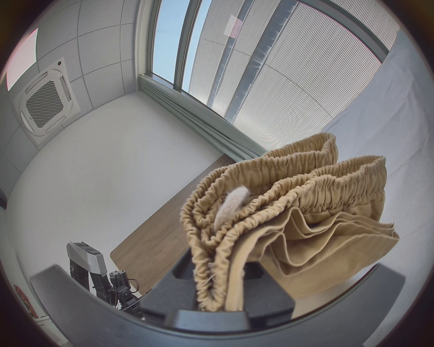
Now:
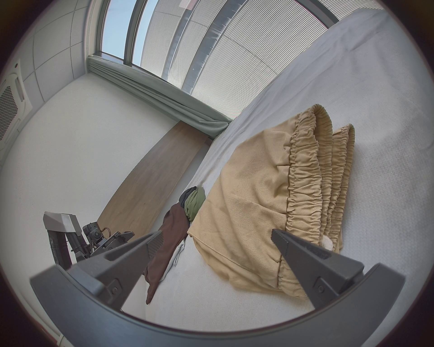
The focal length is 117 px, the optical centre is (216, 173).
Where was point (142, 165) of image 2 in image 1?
[180, 195]
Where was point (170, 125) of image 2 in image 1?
[213, 157]
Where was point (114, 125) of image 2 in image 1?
[157, 148]
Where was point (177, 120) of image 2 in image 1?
[220, 151]
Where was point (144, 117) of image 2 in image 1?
[187, 144]
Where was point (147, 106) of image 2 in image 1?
[191, 133]
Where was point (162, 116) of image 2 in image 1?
[206, 146]
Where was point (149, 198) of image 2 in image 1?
[181, 231]
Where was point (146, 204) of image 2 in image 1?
[177, 238]
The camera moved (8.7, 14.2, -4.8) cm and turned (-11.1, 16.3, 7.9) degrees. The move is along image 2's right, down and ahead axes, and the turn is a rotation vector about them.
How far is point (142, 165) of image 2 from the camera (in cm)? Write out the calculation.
In image 1: (180, 195)
Lens distortion: too large to triangulate
Depth by eye ≈ 91.3 cm
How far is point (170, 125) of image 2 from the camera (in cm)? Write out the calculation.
In image 1: (213, 157)
Lens distortion: small
Corrected for the turn = (213, 157) rotated by (11.1, -16.3, -7.9) degrees = (173, 134)
Shift in y = 134 − 125 = 9 px, too small to triangulate
Depth by eye ≈ 122.2 cm
